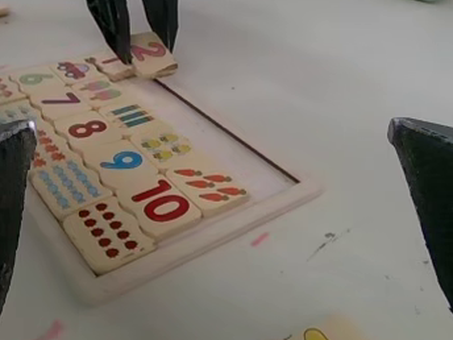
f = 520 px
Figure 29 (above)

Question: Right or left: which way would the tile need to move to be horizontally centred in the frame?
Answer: right

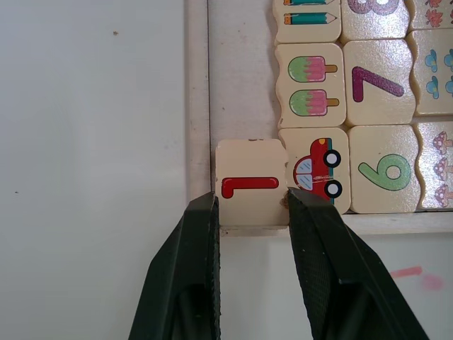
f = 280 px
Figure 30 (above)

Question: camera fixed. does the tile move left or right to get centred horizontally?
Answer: left

